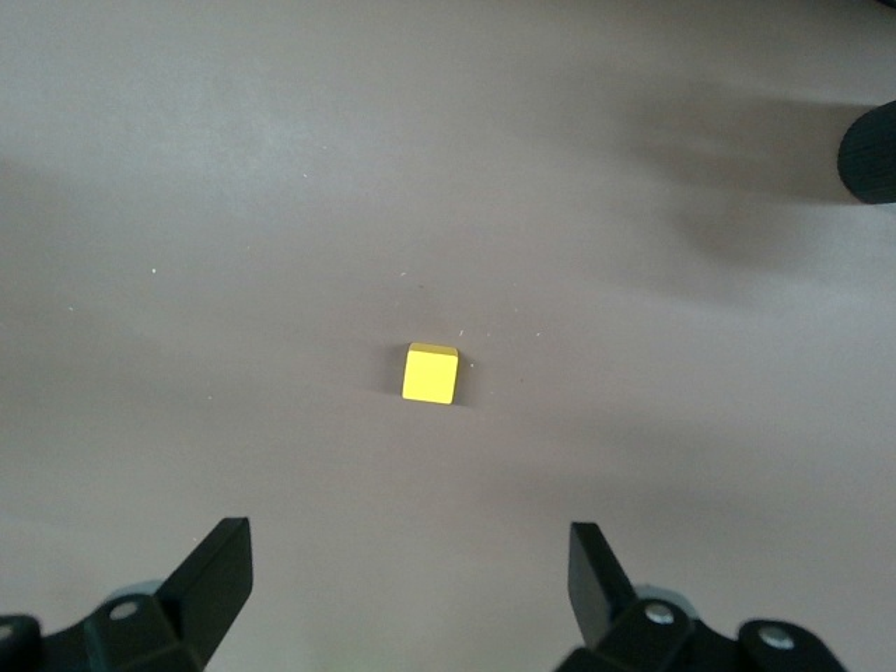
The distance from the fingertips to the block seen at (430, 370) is 372 millimeters.
